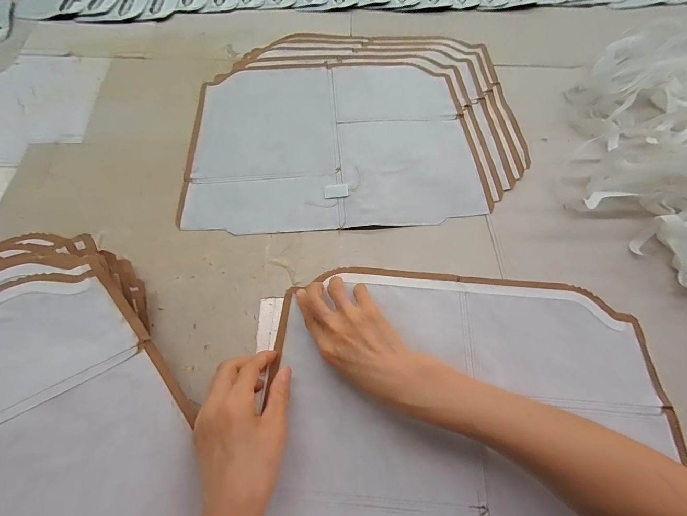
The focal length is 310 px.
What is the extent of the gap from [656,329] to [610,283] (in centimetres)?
6.8

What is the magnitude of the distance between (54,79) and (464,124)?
694mm

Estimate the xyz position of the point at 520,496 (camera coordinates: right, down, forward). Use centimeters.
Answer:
(16.8, 22.7, 29.7)

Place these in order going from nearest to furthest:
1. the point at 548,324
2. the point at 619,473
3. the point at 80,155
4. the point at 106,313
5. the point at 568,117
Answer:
the point at 619,473 → the point at 106,313 → the point at 548,324 → the point at 80,155 → the point at 568,117

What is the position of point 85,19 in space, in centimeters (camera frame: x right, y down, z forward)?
(-49.7, -46.0, 60.1)

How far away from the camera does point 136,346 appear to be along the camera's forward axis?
301 millimetres

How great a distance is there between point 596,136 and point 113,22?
2.895 ft

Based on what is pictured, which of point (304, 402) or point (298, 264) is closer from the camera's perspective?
point (304, 402)

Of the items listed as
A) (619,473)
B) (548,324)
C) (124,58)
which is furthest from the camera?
(124,58)

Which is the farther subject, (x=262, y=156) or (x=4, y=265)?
(x=262, y=156)

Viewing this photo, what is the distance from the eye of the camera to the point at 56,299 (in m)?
0.308

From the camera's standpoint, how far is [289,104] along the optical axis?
50.6cm

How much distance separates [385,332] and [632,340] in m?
0.294

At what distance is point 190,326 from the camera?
352 mm

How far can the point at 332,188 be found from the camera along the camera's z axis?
0.431 m

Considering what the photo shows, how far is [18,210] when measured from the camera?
421 mm

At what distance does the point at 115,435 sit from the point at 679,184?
68.6 centimetres

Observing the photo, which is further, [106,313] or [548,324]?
[548,324]

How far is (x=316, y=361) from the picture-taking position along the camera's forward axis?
0.339 metres

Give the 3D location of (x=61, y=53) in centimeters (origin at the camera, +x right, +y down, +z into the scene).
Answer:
(-50.8, -36.8, 56.3)

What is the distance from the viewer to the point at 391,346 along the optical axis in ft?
0.960

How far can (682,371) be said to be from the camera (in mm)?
358

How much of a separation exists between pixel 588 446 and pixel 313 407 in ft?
0.759
